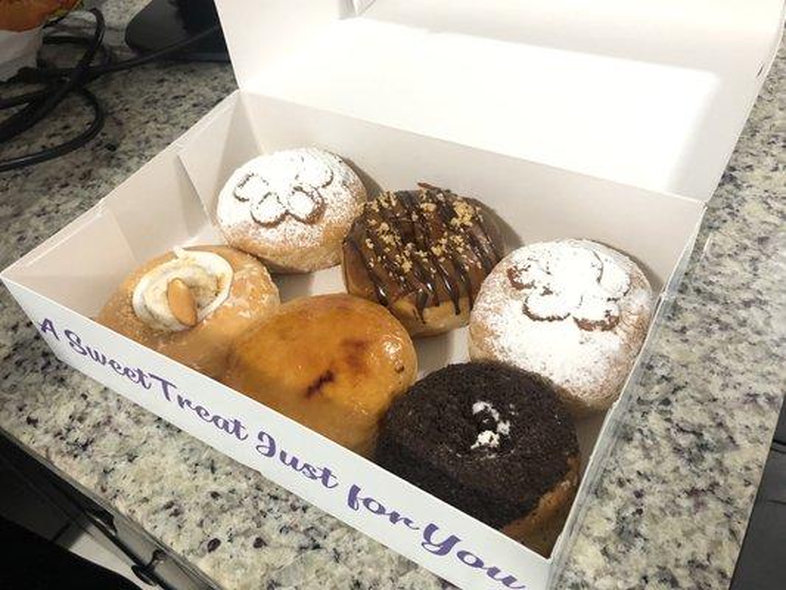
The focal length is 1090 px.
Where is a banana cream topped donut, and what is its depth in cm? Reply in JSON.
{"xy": [192, 304], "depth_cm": 56.6}
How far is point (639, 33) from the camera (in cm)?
65.3
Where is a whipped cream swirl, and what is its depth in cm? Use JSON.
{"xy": [198, 283], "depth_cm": 58.5}
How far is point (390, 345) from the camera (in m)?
0.545
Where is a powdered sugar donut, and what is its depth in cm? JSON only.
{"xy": [565, 317], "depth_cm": 54.2}
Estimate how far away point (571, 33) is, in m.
0.662
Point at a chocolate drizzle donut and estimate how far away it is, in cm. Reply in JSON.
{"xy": [422, 255], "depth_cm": 59.0}
